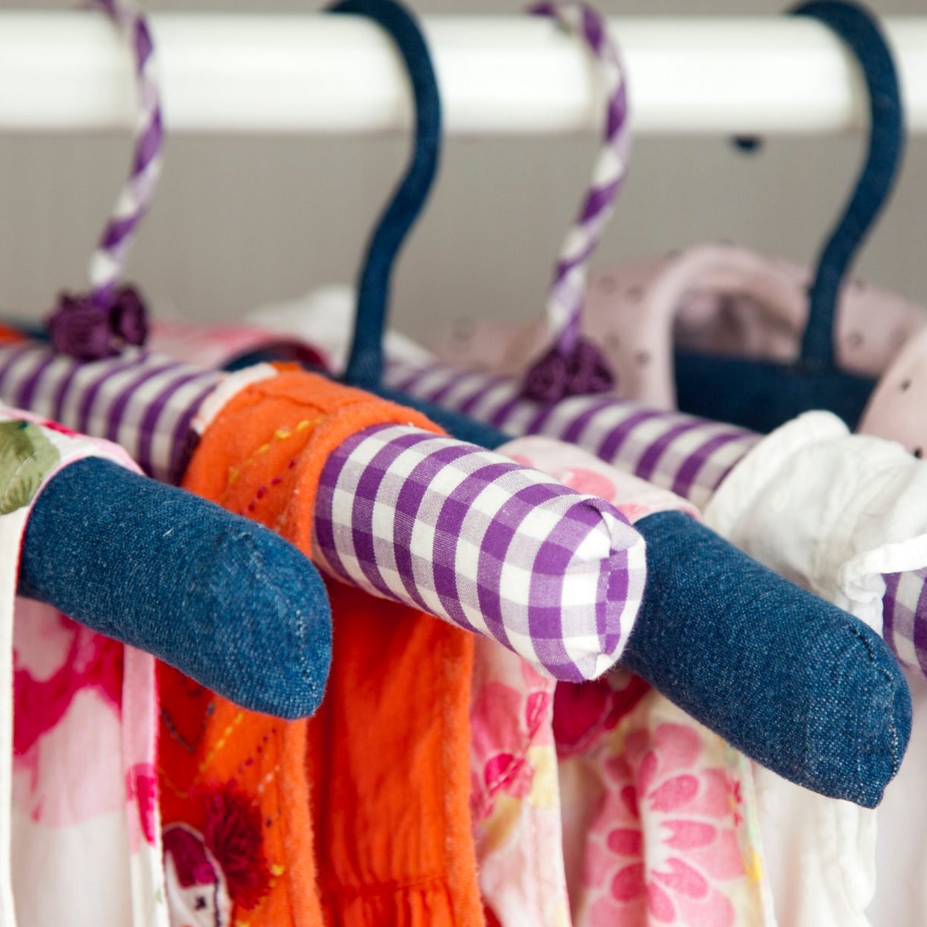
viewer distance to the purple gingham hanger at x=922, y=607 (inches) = 19.3
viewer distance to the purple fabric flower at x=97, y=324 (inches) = 23.6
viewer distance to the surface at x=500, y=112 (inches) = 23.9
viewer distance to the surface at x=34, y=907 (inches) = 20.5
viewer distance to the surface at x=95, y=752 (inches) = 20.2
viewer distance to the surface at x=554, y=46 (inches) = 23.9
